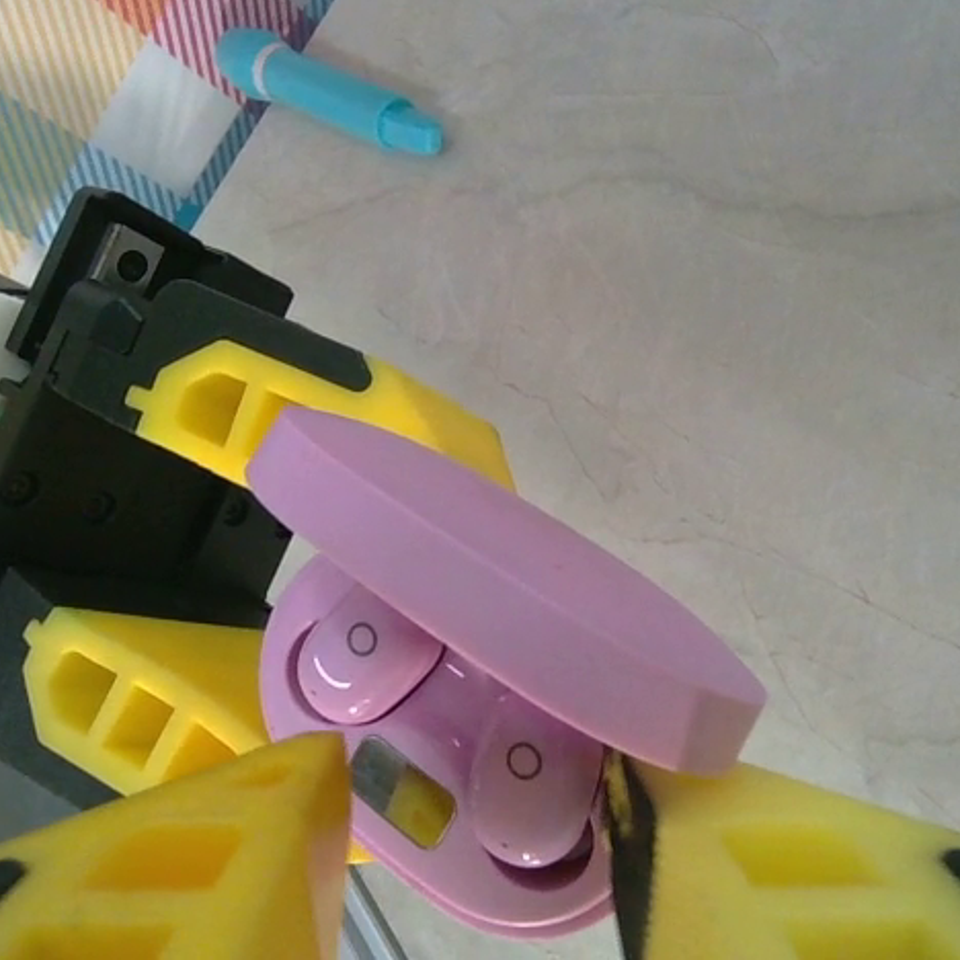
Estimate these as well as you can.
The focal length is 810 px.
Are my jaws positioned on the right of the lilac earbud at (364, 657)?
=> Yes.
Is it at most 5 cm in a straight line from the gripper's fingertips to the lid at (487, 571)?
=> Yes.
Benchmarked against the lilac earbud at (364, 657), is the lid at (487, 571) farther or closer from the viewer's standpoint?
=> closer
